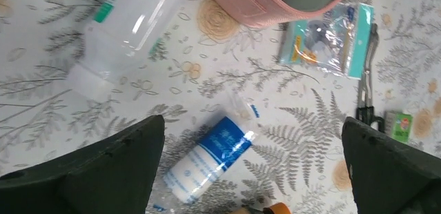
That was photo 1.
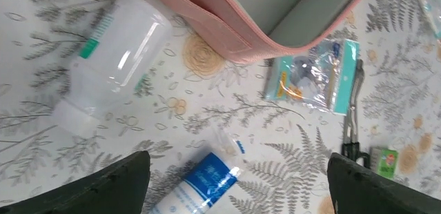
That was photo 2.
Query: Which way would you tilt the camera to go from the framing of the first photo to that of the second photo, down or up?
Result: Up.
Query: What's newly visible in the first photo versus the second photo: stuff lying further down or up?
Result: Down.
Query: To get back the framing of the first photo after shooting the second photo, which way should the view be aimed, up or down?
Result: Down.
